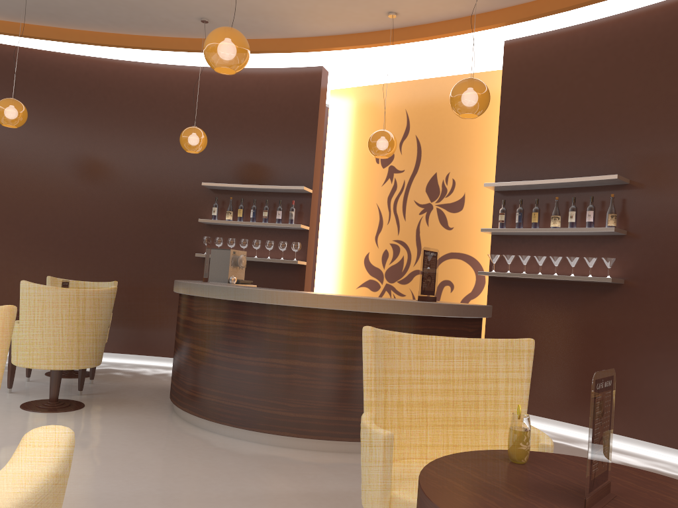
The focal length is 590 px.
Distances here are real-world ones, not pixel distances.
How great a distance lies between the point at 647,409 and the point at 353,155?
452 centimetres

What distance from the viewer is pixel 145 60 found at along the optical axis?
7640 millimetres

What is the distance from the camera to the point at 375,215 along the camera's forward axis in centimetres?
747

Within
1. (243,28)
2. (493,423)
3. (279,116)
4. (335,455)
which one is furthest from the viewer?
(279,116)

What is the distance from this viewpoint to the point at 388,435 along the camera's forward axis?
2.05 meters

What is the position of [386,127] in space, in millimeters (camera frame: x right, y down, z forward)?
(604, -1618, 7494)

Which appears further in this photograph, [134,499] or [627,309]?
[627,309]

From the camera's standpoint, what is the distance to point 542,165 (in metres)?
5.65

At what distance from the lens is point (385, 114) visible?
752 centimetres

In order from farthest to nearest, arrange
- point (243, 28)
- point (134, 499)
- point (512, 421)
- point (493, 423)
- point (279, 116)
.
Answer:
point (279, 116) → point (243, 28) → point (134, 499) → point (493, 423) → point (512, 421)

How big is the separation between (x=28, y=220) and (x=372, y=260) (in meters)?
4.28

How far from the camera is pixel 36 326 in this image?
14.7 ft

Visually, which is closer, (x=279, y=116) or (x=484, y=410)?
(x=484, y=410)

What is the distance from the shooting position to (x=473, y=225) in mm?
6804

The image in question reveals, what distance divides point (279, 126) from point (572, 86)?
11.2 ft

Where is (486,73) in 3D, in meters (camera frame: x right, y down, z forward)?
(1.73, -2.12, 6.88)

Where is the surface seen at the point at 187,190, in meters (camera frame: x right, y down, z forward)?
(-1.91, -0.81, 7.40)

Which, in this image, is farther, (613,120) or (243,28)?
(243,28)

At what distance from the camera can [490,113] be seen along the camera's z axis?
682 cm

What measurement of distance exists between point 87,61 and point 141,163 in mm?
1458

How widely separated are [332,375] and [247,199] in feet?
12.1

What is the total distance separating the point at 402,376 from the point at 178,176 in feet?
18.4

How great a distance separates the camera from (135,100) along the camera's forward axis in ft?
24.5
